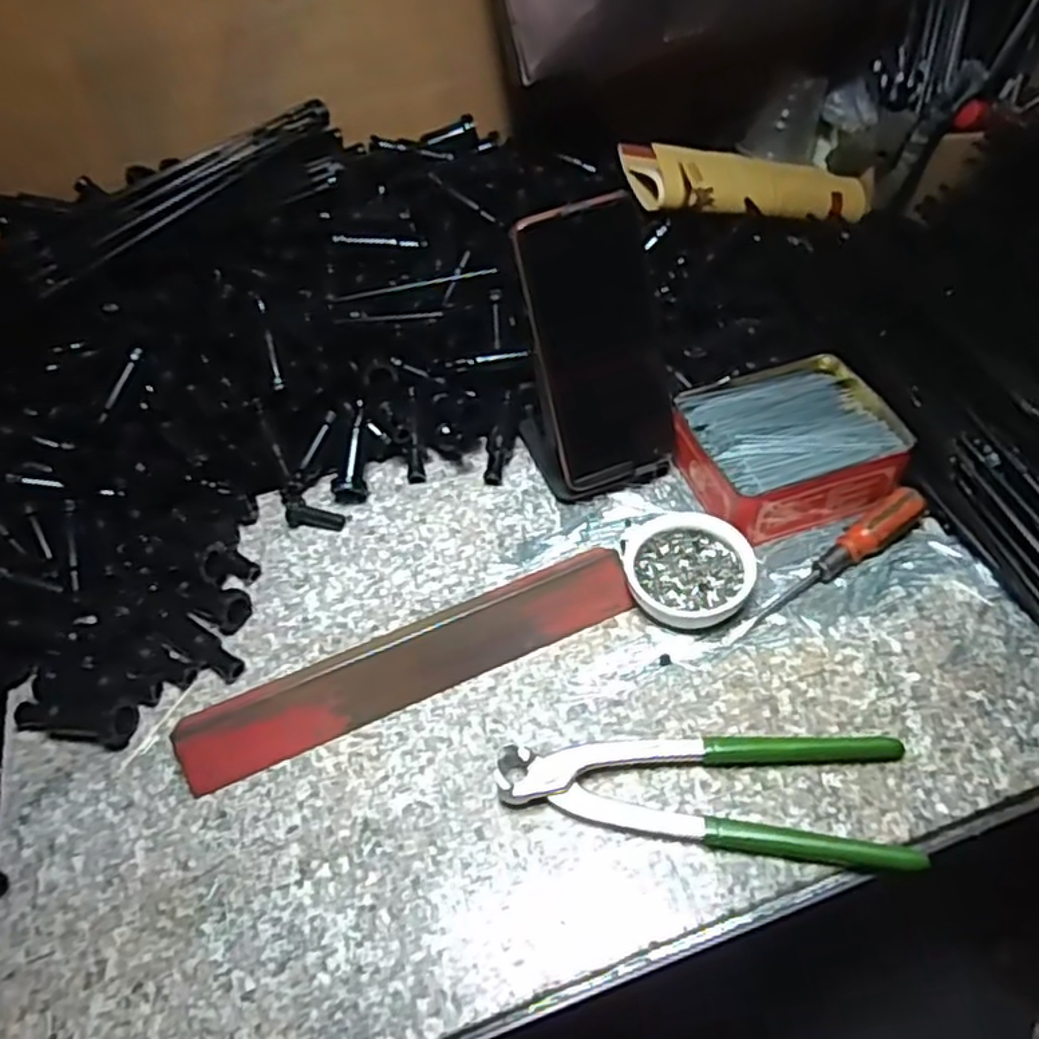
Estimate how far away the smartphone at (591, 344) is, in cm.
48.7
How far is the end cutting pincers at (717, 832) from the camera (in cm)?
39.5
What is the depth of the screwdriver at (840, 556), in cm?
46.8
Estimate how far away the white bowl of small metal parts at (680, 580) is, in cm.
47.4
